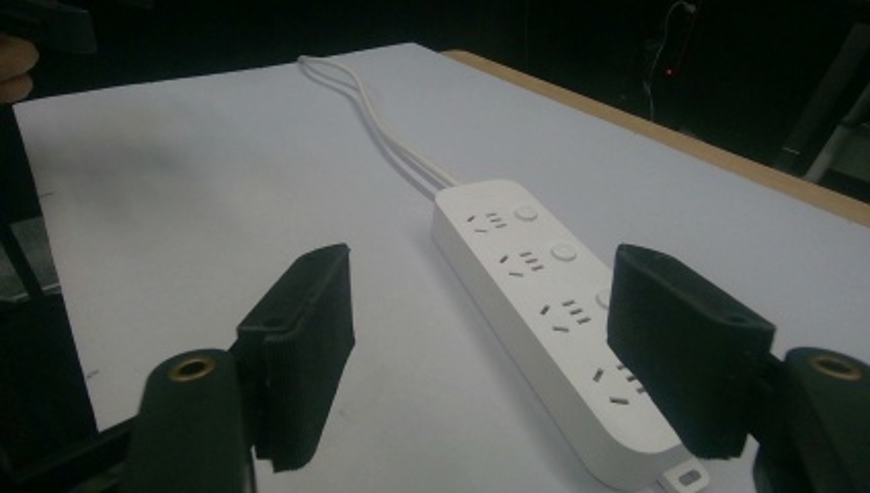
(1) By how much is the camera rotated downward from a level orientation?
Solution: Roughly 38°.
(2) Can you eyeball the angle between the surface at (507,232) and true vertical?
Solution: Roughly 89°.
